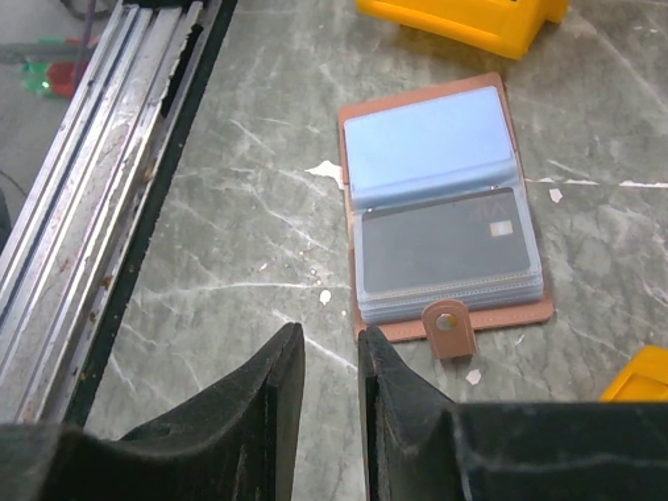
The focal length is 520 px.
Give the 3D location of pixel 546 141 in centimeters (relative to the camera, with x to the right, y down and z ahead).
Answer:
(12.4, -6.4, 30.2)

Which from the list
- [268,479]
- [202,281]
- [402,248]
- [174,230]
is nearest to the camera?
[268,479]

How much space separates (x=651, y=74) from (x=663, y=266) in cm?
12.2

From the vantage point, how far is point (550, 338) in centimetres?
25.7

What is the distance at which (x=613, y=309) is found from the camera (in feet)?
0.83

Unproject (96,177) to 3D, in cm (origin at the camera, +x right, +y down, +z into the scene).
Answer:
(-17.7, -5.4, 39.4)

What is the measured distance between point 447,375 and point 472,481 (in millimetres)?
242

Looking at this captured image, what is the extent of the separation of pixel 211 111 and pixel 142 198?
8.1 centimetres

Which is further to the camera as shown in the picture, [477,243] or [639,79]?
[639,79]

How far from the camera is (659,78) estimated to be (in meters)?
0.30

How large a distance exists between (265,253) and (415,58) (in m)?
0.17

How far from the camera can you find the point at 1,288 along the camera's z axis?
37.4 cm

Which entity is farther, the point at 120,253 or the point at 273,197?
the point at 120,253

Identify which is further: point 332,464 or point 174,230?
point 174,230

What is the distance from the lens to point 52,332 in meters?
0.35

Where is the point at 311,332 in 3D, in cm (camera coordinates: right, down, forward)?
(-1.3, 4.7, 29.5)

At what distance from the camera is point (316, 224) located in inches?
12.72

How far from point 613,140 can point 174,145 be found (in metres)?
0.29

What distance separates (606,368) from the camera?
244 millimetres

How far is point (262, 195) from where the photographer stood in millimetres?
344

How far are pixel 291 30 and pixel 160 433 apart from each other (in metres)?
0.38

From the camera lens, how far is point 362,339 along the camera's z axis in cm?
13.3

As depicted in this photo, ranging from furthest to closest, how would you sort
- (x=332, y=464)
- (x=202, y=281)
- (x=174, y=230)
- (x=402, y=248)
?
1. (x=174, y=230)
2. (x=202, y=281)
3. (x=402, y=248)
4. (x=332, y=464)
